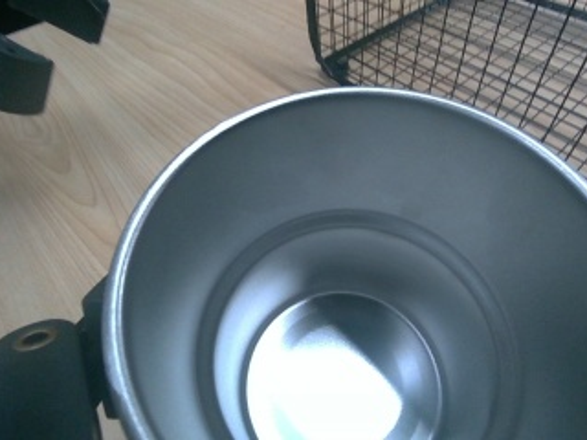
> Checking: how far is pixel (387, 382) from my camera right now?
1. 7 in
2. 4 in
2.
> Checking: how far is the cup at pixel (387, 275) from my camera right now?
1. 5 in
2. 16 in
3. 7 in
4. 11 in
1.
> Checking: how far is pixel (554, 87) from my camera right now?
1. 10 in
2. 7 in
1.
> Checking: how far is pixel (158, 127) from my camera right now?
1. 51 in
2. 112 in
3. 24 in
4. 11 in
4.
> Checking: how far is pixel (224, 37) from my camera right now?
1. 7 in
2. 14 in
2.
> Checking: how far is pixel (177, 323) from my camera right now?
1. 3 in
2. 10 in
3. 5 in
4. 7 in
1.
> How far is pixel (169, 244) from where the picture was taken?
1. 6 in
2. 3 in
2.
